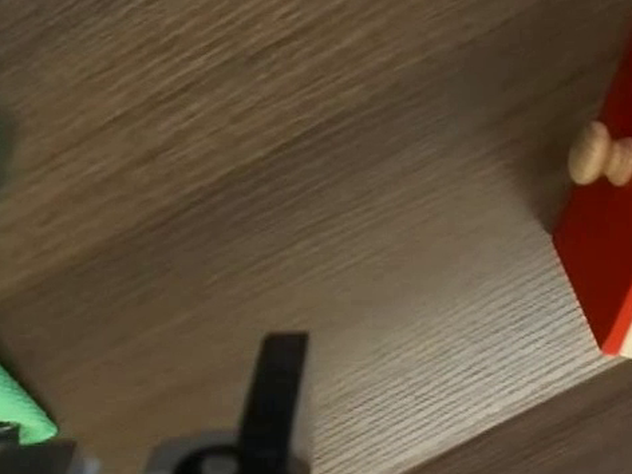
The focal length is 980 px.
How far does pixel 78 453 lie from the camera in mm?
117

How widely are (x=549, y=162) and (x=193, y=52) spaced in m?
0.157

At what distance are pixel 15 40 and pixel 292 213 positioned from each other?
12.8cm

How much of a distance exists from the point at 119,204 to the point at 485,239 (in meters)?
0.159

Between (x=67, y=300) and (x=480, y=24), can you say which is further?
(x=67, y=300)

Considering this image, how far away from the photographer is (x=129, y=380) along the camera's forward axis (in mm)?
464

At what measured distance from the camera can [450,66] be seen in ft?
1.308

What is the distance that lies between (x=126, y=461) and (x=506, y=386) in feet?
0.620

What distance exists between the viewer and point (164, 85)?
39.8 centimetres

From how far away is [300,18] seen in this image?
0.388 metres

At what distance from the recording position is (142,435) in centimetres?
48.0

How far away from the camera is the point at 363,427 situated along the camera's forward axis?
1.597 ft

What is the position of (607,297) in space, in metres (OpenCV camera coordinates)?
(0.111, 0.023, 0.366)

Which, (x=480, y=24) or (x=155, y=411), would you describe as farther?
(x=155, y=411)

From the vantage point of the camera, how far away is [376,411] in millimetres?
483

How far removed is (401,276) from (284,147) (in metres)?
0.082

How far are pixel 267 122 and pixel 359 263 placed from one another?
0.079 m

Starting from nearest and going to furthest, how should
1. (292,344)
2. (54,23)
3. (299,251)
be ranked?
(292,344) → (54,23) → (299,251)

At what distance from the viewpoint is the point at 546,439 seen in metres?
0.497

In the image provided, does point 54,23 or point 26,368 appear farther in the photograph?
point 26,368

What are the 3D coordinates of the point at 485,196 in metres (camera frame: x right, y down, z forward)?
(0.075, -0.018, 0.428)

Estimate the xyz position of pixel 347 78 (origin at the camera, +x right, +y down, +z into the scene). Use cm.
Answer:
(1.3, -6.4, 39.9)

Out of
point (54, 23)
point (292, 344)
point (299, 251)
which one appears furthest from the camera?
point (299, 251)
